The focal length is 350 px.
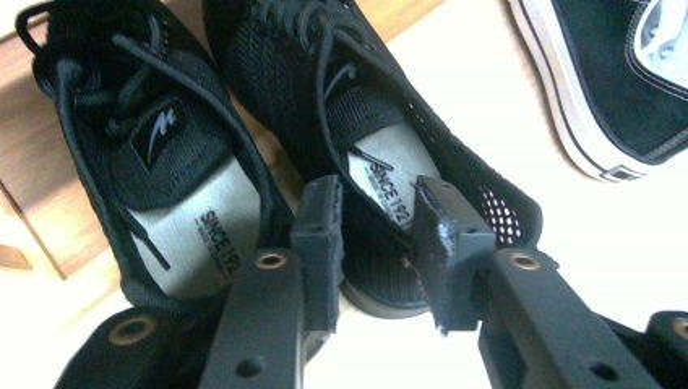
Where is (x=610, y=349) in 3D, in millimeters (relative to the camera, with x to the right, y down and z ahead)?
(39, 22, 50)

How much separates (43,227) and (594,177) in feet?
1.192

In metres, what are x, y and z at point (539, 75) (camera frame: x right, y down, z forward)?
(0.156, -0.095, 0.279)

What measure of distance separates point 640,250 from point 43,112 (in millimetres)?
417

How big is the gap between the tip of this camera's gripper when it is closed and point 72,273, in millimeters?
194

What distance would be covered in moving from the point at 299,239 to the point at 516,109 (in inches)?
9.74

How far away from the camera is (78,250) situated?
0.210 m

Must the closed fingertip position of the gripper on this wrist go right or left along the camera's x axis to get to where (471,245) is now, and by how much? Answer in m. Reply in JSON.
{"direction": "right", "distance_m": 0.019}

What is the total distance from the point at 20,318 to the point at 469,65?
1.125 feet

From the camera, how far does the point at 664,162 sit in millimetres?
217

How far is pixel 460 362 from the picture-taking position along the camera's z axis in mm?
205

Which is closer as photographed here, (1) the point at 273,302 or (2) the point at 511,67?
(1) the point at 273,302

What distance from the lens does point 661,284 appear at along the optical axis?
227 mm

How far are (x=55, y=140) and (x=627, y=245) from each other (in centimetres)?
39.0

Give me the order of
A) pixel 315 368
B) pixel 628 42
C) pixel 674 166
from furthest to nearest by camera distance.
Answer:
1. pixel 674 166
2. pixel 628 42
3. pixel 315 368

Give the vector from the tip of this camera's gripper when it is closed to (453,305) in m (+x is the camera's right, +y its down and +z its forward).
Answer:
(0.016, 0.019, -0.031)

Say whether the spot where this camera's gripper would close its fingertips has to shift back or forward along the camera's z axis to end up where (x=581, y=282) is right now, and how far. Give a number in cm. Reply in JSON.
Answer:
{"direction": "forward", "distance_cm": 11.2}

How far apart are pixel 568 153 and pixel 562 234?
0.060m

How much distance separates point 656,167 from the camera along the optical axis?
0.718 feet

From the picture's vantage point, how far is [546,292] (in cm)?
6.3

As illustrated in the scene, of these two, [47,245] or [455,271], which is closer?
[455,271]

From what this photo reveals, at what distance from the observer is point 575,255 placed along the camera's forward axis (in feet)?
0.758

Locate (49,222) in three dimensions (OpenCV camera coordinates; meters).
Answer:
(-0.182, 0.017, 0.215)

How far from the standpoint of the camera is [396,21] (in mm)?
285

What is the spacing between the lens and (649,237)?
0.238 meters

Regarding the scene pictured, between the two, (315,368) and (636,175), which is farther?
(636,175)

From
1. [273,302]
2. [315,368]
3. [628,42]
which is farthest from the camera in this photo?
[628,42]
